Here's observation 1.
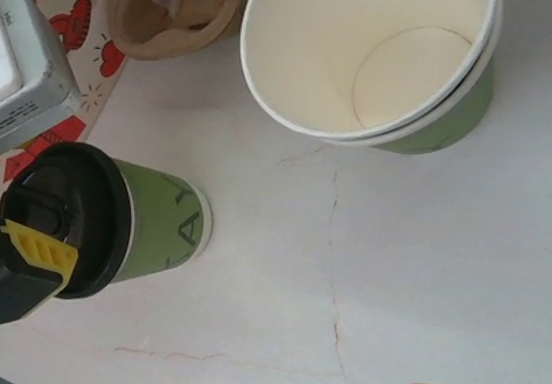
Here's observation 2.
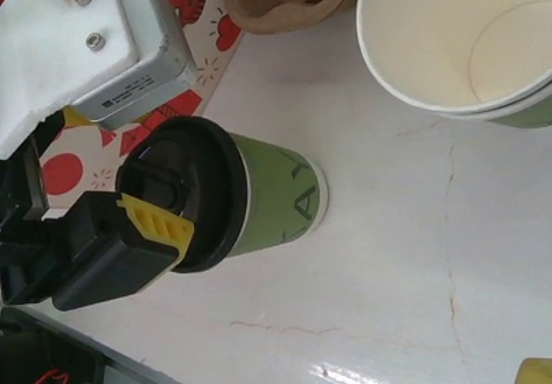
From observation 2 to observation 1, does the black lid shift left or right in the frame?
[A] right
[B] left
[B] left

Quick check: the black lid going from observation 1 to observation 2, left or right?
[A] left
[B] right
[B] right

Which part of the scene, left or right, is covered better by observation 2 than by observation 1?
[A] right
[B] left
[B] left

